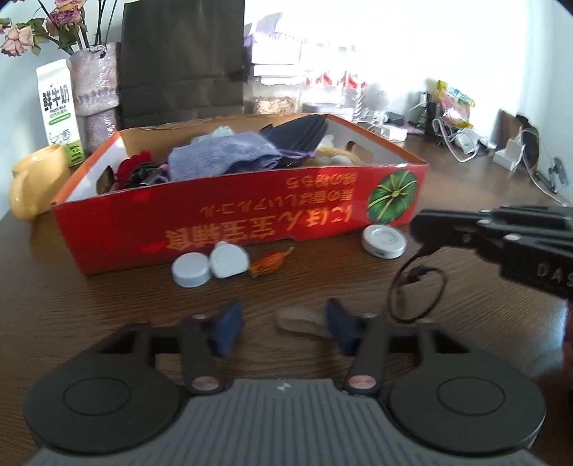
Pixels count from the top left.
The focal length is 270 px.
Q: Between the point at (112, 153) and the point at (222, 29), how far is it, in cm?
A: 33.5 cm
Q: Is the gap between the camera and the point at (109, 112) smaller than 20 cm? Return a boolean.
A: False
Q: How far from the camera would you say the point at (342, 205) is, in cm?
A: 22.2 cm
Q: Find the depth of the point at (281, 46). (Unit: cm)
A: 42.3 cm
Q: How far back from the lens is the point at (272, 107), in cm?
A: 51.1 cm
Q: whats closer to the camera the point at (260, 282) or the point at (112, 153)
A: The point at (260, 282)
